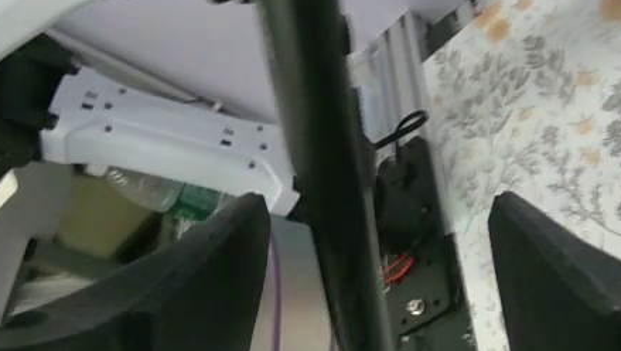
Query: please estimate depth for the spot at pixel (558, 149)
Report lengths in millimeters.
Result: 489 millimeters
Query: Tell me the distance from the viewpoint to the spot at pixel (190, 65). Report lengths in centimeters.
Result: 84.4 centimeters
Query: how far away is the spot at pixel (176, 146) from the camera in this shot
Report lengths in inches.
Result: 18.8 inches
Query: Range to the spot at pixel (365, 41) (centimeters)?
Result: 81.4 centimeters
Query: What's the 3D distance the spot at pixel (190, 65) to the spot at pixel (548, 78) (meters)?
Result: 0.496 meters
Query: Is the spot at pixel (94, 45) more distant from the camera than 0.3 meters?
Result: yes
